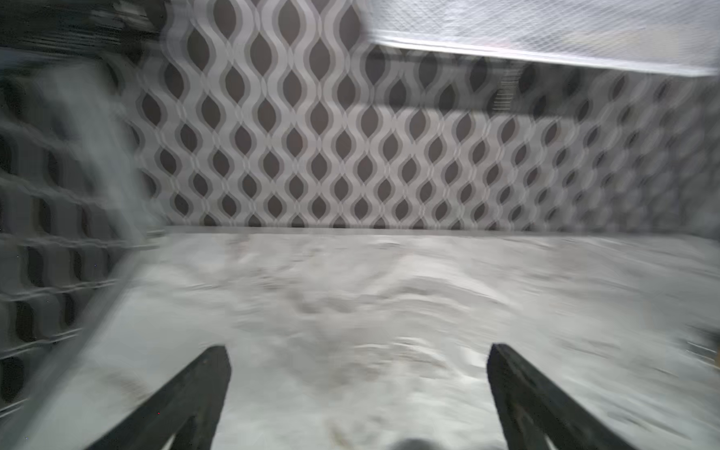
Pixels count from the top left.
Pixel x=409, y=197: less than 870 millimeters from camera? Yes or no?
Yes.
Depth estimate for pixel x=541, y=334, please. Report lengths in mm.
389
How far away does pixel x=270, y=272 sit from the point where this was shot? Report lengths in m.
0.426
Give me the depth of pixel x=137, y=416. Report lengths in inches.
2.8
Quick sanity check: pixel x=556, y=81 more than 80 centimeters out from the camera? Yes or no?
No.
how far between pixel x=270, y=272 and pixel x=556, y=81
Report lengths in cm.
54.6
